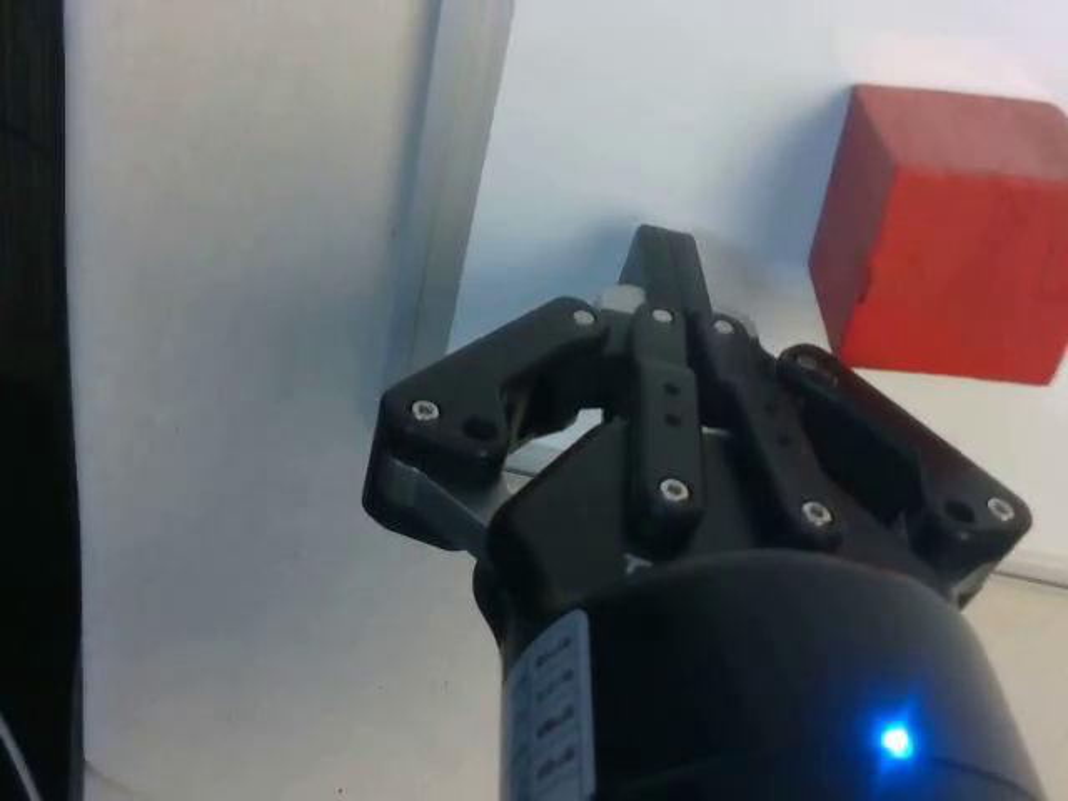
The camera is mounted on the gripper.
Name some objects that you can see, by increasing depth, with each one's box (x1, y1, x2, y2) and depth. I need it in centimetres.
- red block: [809, 85, 1068, 384], 21.4 cm
- white board: [452, 0, 1068, 572], 25.8 cm

